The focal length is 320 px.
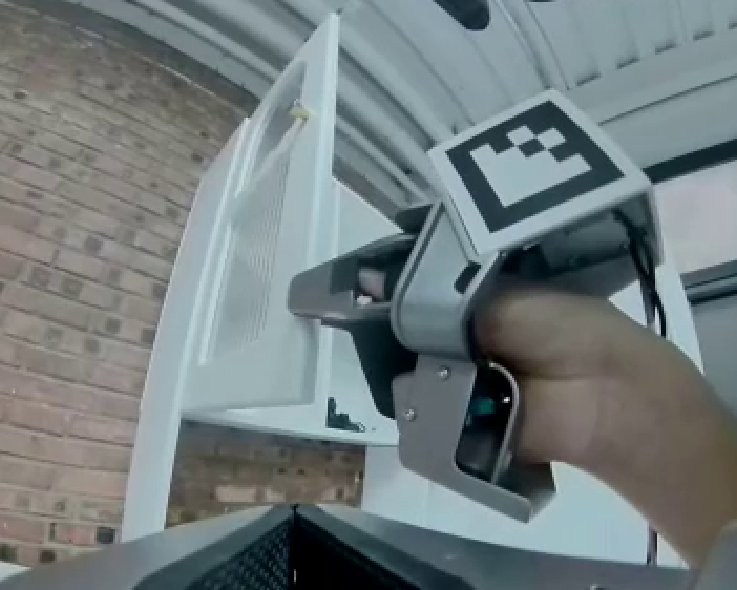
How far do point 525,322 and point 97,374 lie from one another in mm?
748

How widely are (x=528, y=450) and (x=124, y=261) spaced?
831 millimetres

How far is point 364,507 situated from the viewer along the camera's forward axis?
0.866 metres

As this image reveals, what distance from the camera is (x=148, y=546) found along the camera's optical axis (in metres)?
0.051

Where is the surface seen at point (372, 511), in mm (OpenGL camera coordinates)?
(41, -658, -844)

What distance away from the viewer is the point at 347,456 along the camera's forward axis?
1.007 m

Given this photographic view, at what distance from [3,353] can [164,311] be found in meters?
0.359

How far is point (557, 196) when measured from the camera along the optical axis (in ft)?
0.346

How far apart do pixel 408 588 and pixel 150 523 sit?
0.460 metres

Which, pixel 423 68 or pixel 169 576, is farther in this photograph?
pixel 423 68

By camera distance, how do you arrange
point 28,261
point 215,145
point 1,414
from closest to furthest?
point 1,414 < point 28,261 < point 215,145

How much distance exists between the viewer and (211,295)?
440 mm

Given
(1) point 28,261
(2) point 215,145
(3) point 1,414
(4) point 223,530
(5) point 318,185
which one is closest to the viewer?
(4) point 223,530

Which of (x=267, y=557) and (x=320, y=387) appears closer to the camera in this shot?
(x=267, y=557)

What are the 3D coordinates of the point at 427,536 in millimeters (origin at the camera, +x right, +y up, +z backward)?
(19, -64, -73)

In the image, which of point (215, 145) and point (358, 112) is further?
point (358, 112)

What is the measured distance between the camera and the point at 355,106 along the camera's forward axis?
1.266 metres

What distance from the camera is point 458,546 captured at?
0.066 metres

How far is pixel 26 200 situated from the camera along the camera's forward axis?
46.1cm

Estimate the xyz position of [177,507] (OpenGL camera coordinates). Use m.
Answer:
(-0.422, -0.484, -0.530)

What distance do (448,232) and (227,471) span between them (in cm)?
80.1

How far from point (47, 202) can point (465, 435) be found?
901mm

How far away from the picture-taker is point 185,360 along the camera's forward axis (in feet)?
1.289
